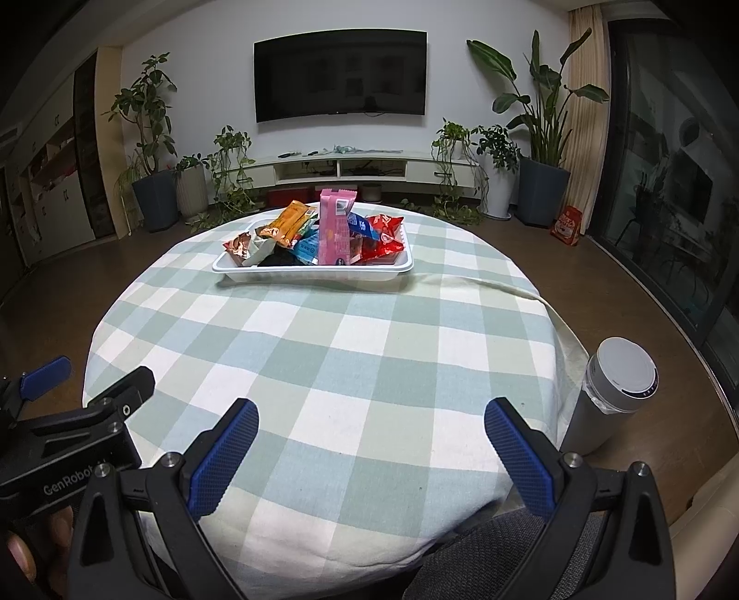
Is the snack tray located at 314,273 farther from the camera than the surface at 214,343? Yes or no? yes
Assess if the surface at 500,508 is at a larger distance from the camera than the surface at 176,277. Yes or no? no
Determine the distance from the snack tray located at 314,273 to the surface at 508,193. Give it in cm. 209.6 centimeters
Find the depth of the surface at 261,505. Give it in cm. 15.5 centimeters
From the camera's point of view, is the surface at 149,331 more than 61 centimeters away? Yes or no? no
